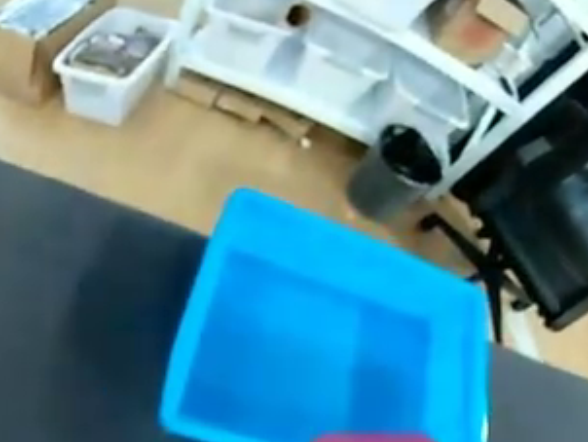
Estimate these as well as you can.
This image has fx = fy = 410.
Tell me the distance from the viewpoint to pixel <71, 197>. Answer in a sentence.

The depth is 0.318 meters.

Which lies at the greater depth: pixel <583, 234> or pixel <257, 131>? Answer in a sentence.

Pixel <257, 131> lies farther out.

Looking at this photo, what's the depth of pixel <236, 172>? Tell me briefly.

Looks like 1.355 meters.

